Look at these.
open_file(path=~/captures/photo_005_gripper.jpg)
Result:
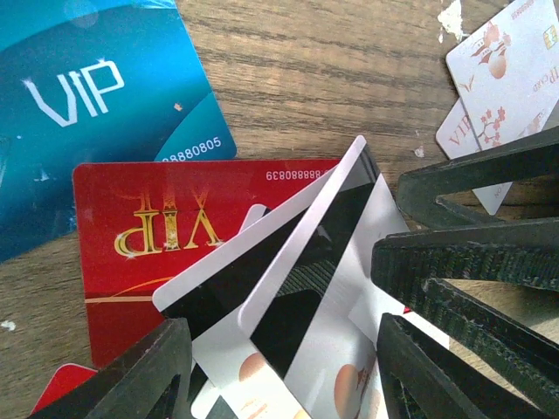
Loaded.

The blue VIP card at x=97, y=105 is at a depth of 8.6 centimeters.
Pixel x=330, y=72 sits 11.7 centimeters from the camera.
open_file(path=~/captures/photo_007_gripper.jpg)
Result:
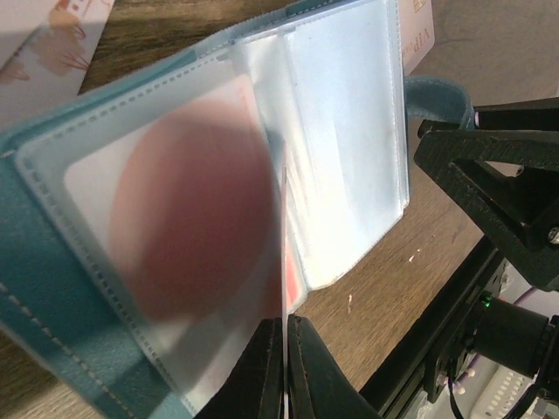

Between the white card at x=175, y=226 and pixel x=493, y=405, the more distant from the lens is pixel x=493, y=405.
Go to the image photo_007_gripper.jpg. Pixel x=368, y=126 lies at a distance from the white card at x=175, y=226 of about 8.3 centimeters.
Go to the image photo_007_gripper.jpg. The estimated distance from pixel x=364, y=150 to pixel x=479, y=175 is 5.7 centimeters.
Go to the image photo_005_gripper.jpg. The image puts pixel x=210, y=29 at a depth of 9.8 centimeters.
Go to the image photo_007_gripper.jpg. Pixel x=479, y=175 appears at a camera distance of 14.9 centimeters.
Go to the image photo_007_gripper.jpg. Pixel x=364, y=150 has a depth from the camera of 13.3 centimeters.
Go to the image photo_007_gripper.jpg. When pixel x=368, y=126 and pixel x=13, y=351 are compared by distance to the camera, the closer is pixel x=13, y=351.
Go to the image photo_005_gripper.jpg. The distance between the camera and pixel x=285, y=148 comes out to 11.1 centimeters.
